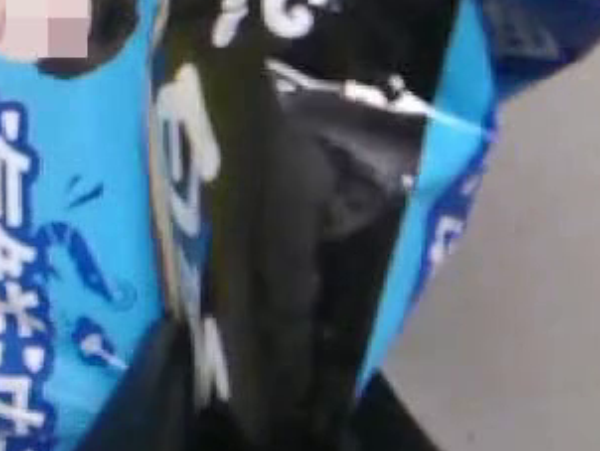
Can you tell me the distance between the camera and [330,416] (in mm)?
89

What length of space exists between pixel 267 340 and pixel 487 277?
42 mm

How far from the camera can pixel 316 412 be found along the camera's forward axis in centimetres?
8.8

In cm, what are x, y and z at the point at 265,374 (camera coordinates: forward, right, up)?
(8.8, -0.3, -1.3)

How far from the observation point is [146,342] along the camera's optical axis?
0.11 meters

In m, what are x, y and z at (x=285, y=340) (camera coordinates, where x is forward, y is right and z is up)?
(0.087, -0.001, -0.010)

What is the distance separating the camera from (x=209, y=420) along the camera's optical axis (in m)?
0.09

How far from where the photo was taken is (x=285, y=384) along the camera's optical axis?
0.288 ft

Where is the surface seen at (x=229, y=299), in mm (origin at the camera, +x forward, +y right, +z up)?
(88, -6, -7)

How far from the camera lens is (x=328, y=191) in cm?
8.3

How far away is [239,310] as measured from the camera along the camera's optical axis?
0.09 meters

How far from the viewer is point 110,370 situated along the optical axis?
0.387ft

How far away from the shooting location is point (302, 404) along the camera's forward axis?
88mm
